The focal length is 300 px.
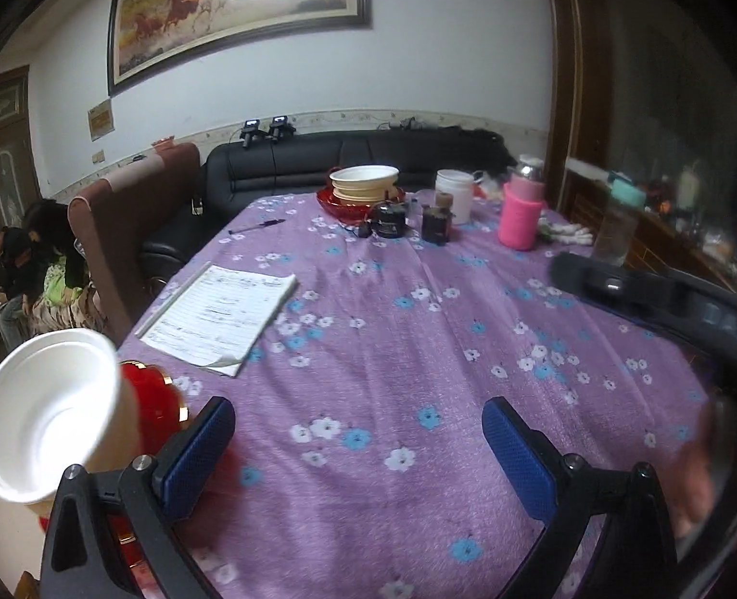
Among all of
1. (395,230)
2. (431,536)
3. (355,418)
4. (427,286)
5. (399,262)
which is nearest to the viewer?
(431,536)

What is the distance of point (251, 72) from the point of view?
1.288 meters

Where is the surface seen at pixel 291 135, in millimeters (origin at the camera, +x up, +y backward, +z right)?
(958, -1492, -438)

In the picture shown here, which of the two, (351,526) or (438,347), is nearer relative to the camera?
(351,526)

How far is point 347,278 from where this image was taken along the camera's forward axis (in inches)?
17.56

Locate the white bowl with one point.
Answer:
(44, 414)

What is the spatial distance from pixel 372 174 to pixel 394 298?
0.380 meters

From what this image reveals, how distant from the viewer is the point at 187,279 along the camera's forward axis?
0.435 m

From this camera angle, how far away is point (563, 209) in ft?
4.255

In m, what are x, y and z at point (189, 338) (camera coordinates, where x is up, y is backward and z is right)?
(-0.048, -0.329, -0.230)

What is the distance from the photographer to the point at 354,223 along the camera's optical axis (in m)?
0.597

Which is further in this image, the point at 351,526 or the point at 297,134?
the point at 297,134

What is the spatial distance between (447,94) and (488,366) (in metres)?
1.747

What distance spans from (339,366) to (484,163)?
1.562 m

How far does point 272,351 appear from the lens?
0.325m

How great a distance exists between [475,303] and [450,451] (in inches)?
8.84

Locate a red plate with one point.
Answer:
(154, 410)

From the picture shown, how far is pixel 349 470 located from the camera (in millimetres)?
217

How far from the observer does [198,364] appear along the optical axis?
11.71 inches
